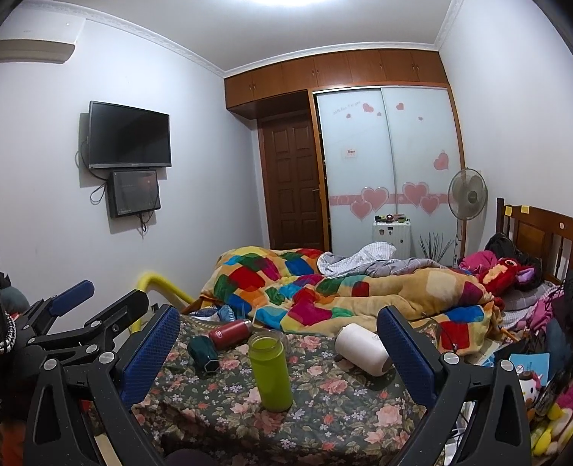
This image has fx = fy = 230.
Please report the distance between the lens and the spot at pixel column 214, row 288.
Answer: About 114.2 centimetres.
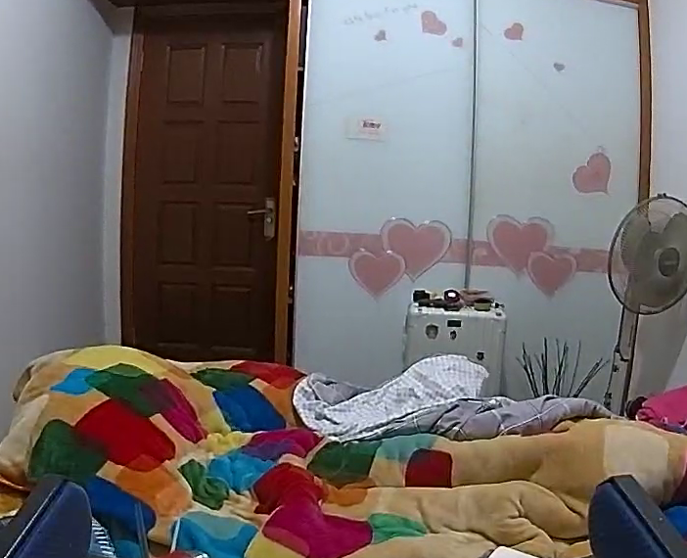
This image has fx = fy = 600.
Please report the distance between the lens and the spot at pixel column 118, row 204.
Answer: About 304.6 centimetres.
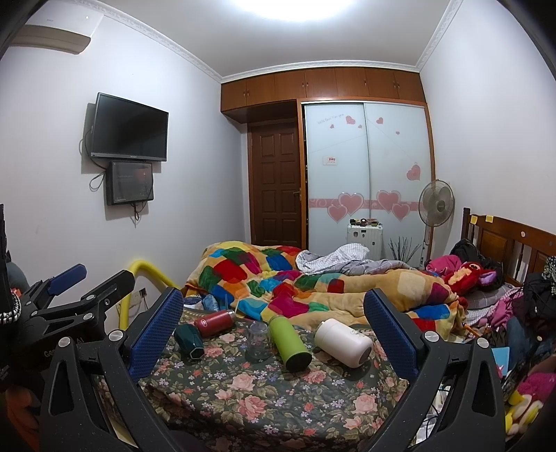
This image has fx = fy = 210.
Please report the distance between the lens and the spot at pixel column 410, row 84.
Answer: About 171.7 centimetres.
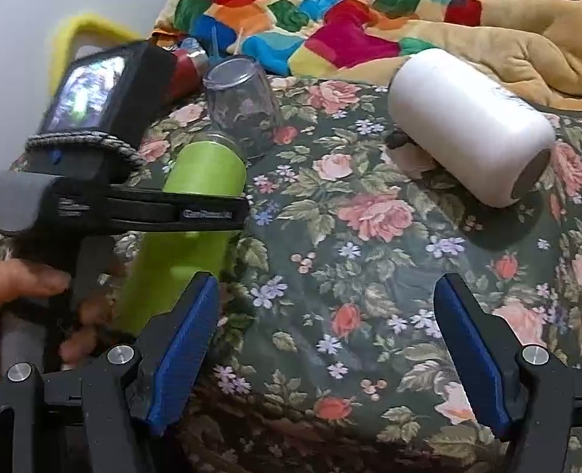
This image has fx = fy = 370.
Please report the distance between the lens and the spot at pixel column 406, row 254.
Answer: About 27.5 centimetres.
